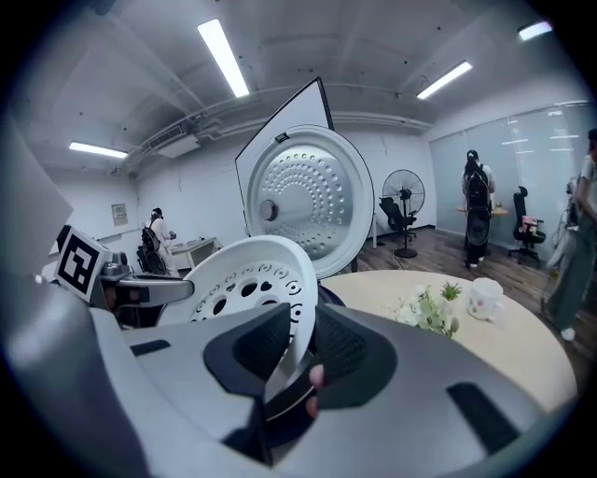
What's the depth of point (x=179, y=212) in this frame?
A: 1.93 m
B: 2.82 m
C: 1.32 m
B: 2.82 m
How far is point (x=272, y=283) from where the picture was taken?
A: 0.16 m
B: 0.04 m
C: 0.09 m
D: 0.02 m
A: 0.16 m
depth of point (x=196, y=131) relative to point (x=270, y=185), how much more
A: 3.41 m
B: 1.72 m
B: 1.72 m
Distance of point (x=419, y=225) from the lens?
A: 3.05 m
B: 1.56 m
A: 3.05 m
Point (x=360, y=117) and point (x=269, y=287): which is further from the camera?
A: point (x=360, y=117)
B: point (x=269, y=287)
A: point (x=360, y=117)
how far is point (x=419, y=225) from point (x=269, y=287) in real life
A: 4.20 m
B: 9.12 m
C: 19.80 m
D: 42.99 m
A: 4.20 m
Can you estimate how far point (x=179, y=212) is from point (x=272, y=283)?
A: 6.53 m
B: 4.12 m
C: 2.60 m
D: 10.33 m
B: 4.12 m
